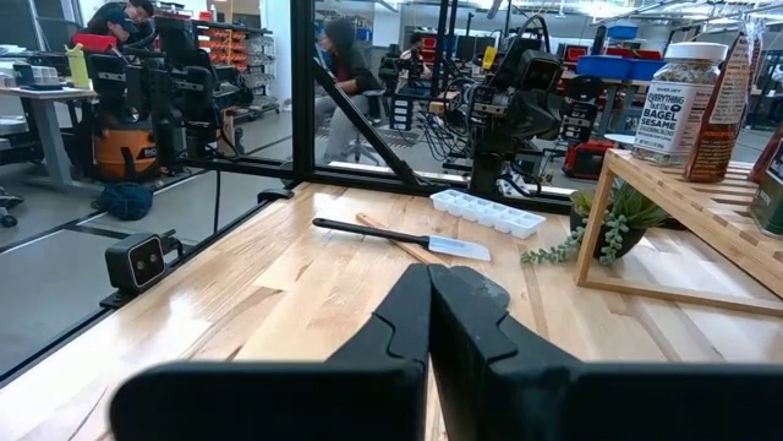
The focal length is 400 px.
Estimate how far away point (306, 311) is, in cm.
40.6
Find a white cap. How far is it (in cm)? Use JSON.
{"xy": [702, 50], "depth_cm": 33.4}
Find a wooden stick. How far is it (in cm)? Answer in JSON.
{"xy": [414, 250], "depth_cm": 53.4}
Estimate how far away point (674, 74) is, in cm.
34.9
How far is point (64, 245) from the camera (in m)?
2.085
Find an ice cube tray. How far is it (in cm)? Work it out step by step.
Location: (512, 221)
Opposite edges: (431, 197), (537, 229)
Size in pixels = √((537 − 431)² + (229 − 197)²) = 111 px
Actual size ≈ 18.7 cm
Depth = focal length × actual size ÷ size in pixels = 400 × 18.7 ÷ 111 = 67.4 cm
